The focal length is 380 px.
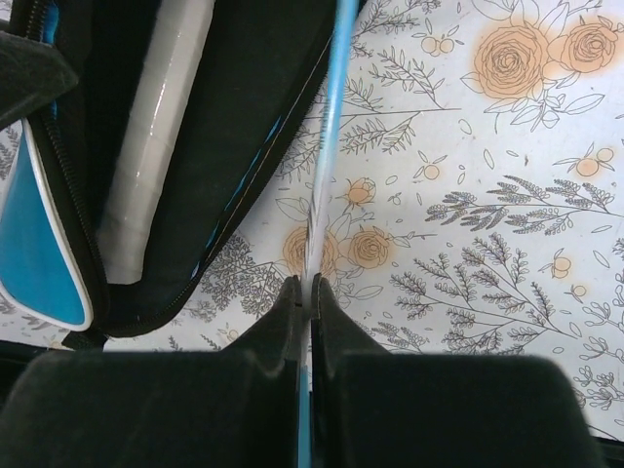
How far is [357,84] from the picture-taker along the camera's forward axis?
24.5cm

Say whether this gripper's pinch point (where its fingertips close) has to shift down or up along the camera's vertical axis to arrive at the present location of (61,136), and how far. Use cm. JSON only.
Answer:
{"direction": "up", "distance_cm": 5.6}

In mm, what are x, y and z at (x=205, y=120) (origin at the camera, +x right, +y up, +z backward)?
(-69, 76, -245)

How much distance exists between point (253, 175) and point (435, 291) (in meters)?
0.144

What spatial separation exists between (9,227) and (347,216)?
185mm

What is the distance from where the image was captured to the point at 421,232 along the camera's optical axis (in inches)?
9.93

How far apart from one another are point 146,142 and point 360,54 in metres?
0.141

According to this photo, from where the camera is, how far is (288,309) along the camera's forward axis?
10.8 cm

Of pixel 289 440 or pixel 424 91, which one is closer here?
pixel 289 440

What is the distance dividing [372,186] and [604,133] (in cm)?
13.7

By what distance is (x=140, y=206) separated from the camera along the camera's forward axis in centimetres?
21.2

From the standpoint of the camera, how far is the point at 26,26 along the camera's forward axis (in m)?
0.116

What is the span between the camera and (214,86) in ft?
0.790

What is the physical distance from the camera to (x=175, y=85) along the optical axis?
198mm

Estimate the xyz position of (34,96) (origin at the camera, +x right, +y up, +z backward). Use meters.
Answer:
(-0.088, 0.045, -0.120)

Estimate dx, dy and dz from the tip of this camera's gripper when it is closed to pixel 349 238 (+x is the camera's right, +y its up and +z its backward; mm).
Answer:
(27, 19, -115)

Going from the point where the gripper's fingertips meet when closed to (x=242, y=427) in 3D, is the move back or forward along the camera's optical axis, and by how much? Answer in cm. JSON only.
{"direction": "back", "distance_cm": 11.2}

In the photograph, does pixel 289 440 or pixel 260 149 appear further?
pixel 260 149

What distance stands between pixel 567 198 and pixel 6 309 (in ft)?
1.498

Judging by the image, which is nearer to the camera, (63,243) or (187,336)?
(63,243)

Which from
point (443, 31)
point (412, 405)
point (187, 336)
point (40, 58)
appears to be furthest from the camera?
point (187, 336)

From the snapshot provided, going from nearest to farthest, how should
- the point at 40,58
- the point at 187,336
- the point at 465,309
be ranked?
the point at 40,58 → the point at 465,309 → the point at 187,336

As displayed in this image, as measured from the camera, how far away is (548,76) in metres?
0.221

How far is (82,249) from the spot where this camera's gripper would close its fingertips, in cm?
9.4

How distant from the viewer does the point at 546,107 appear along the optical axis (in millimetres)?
224

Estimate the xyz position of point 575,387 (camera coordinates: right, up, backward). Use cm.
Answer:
(17.3, -9.8, -24.8)
